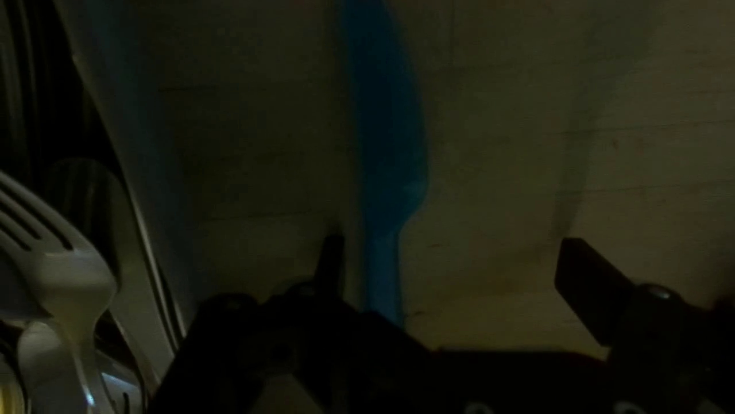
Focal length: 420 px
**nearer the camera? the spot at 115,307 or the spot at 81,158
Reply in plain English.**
Out of the spot at 115,307 and the spot at 81,158, closest to the camera is the spot at 81,158.

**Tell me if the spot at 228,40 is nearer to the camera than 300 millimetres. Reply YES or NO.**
YES.

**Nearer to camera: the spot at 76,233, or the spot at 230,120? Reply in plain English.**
In the depth comparison of the spot at 76,233 and the spot at 230,120, the closer one is the spot at 76,233.

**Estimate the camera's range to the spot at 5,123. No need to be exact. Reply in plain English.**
The distance from the camera to the spot at 5,123 is 109 millimetres.

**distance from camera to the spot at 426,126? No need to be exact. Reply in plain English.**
The distance between the lens and the spot at 426,126 is 138 millimetres.

